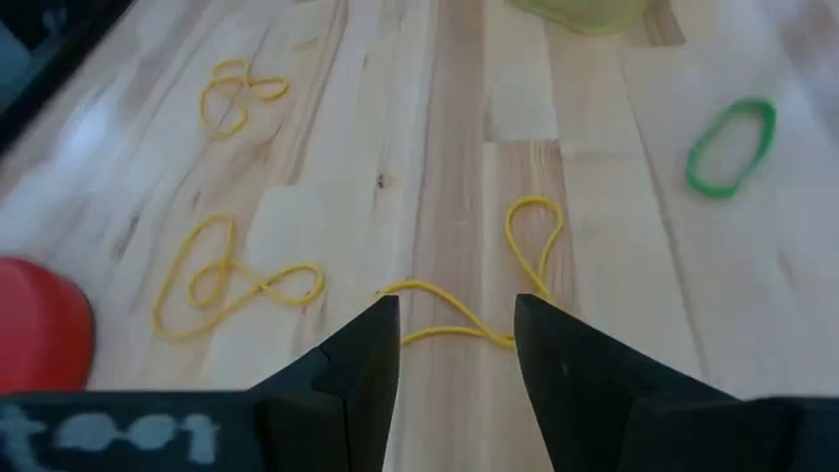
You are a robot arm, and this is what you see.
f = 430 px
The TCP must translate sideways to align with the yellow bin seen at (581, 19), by 10 centimetres to the right.
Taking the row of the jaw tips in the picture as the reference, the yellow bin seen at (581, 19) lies above it.
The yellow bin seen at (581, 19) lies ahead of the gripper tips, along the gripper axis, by 23 centimetres.
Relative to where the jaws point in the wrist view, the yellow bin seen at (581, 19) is 10 centimetres up.
